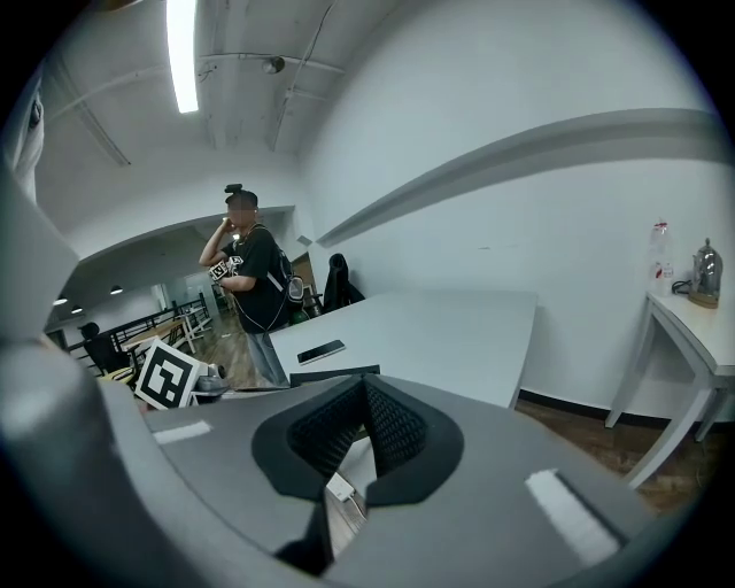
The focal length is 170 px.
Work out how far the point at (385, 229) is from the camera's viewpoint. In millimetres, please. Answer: 1483 millimetres
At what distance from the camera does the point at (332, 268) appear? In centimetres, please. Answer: 176.6 centimetres
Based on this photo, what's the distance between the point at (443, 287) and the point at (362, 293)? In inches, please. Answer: 43.9 inches
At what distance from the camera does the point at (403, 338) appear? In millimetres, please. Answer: 568 millimetres
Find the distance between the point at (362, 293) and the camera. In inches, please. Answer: 82.4 inches
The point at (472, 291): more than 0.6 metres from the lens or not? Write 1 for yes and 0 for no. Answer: 1
